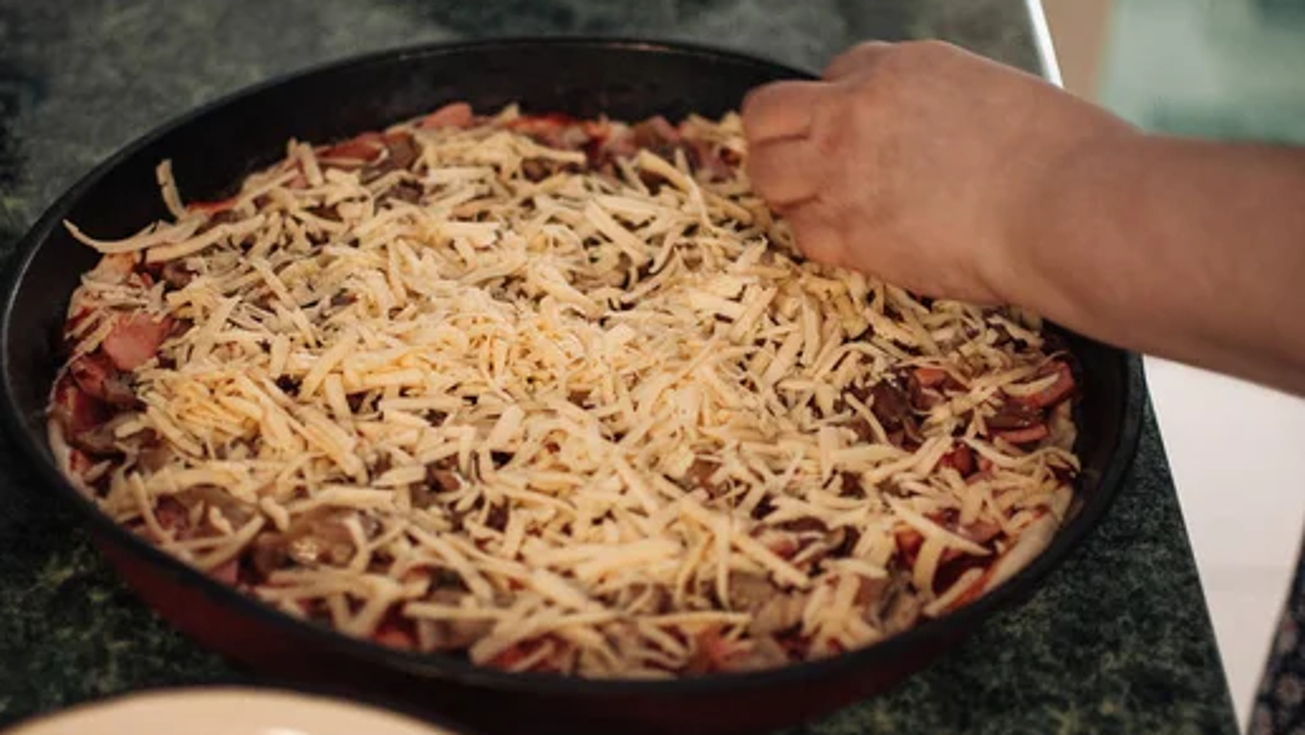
**Tell me how far into the scene the uncooked pizza sits, measured from the camera. Tell me briefly.**
That's 87.2 cm.

**Which is farther from the spot the photo was taken from, the pan rim or the point at (854, 354)? Tell me briefly.**
The farther one is the point at (854, 354).

**How far is the point at (970, 370) from where the picture was taken? Tell me briefly.**
It's about 91.6 cm away.

**How far from the camera would you say the point at (922, 556) is? Tell me briefly.**
It's roughly 83.7 cm from the lens.

**how far away is the point at (501, 524) from the camera in this shot
Tell me briefly.**
Roughly 83.8 cm from the viewpoint.

